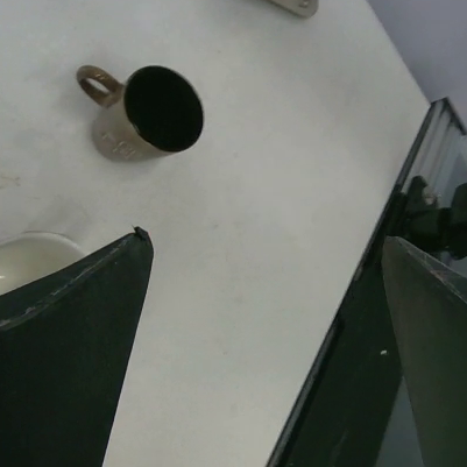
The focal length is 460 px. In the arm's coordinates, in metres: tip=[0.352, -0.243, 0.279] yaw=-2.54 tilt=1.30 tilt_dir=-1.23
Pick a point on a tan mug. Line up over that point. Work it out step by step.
Tan mug: pixel (150, 118)
Where the gripper would land: (32, 291)
Gap right in the picture ~ 0.041 m
Gap up in the picture ~ 0.126 m
Picture right, in the arm's axes = (cos(yaw), sin(yaw)) = (cos(-2.54), sin(-2.54)) = (-0.824, -0.566)
Picture up, in the arm's axes = (-sin(yaw), cos(yaw)) = (0.566, -0.824)
Move = gap right * picture right + gap up * picture up = 0.041 * (-0.824, -0.566) + 0.126 * (0.566, -0.824) = (0.038, -0.127) m
New position = tip + move = (0.352, -0.243) + (0.038, -0.127) = (0.390, -0.370) m
Distance to move = sqrt(0.038**2 + (-0.127)**2) = 0.133 m
Lined up before the move (within 0.02 m)? 0.133 >= 0.02, so no
